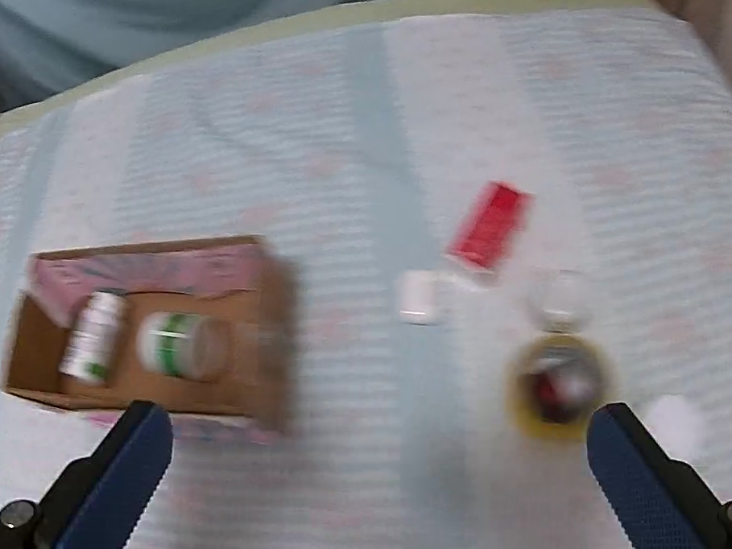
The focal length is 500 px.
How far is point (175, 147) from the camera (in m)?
0.66
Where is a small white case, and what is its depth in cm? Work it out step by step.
Location: (417, 299)
Edge pixels: (419, 270), (419, 324)
Apparent size = 324 − 270 = 54 px
Real size ≈ 5.4 cm
Depth = focal length × real size / apparent size = 500 × 5.4 / 54 = 50.0 cm
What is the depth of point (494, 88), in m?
0.62
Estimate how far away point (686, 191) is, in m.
0.50
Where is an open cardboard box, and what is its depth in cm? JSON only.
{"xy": [258, 361], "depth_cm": 40.8}
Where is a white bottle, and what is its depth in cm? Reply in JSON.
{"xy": [95, 337], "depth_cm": 48.8}
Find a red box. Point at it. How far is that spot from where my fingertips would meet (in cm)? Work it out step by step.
Where the fingertips would meet: pixel (379, 404), depth ≈ 12.9 cm
Red box: pixel (490, 222), depth ≈ 48.8 cm
Forward = object depth − fingertip depth = 48.8 − 12.9 = 35.9 cm
Right of the fingertips ≈ 11.4 cm
Down from the fingertips ≈ -8.2 cm
Total distance = √(forward² + right² + down²) = √(35.9² + 11.4² + (-8.2)²) = 38.5 cm
